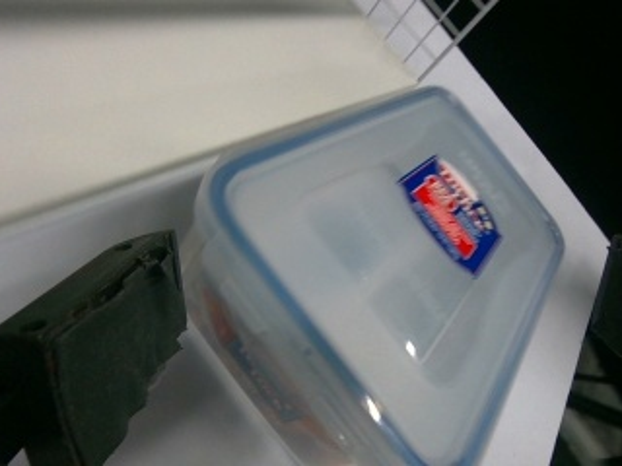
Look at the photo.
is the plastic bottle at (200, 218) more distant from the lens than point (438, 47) No plastic bottle in view, so I can't say.
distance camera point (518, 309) Approx. 17.5 cm
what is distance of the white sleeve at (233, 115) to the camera This photo doesn't show any white sleeve.
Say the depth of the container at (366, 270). Approx. 14.0 cm
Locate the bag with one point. No bag in view, so I can't say.
